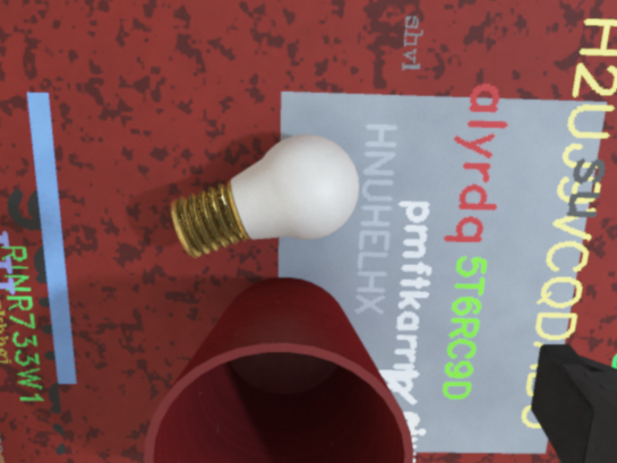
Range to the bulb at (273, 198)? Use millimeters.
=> approximately 228 millimeters
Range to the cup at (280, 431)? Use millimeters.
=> approximately 266 millimeters
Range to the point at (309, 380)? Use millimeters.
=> approximately 287 millimeters
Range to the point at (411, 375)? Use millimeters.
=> approximately 292 millimeters
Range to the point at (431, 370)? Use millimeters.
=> approximately 291 millimeters
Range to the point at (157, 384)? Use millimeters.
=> approximately 291 millimeters
